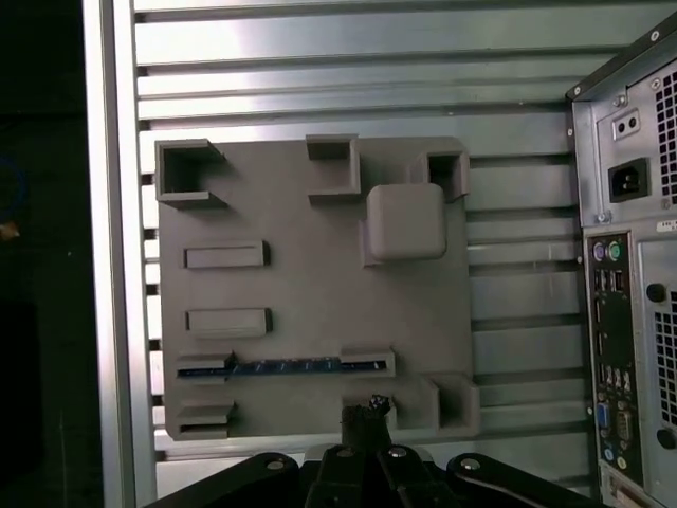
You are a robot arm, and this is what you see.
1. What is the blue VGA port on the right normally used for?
Connecting a monitor.
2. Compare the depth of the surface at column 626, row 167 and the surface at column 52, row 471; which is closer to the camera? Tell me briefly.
The surface at column 626, row 167, by the look of it.
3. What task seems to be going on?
A robot seems to be handling computer parts, perhaps picking up or placing a memory module in a fixture.
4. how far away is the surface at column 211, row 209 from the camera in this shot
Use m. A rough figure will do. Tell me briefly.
Somewhere near 0.29 metres.
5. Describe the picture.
A black gripper reaches over a grey fixture board holding a thin blue circuit-board stick and a rounded grey block, on a slatted metal surface beside the back of a desktop computer.
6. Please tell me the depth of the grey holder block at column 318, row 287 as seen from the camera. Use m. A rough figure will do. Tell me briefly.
The depth is 0.30 metres.
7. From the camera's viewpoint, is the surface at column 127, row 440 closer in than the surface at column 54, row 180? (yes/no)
yes
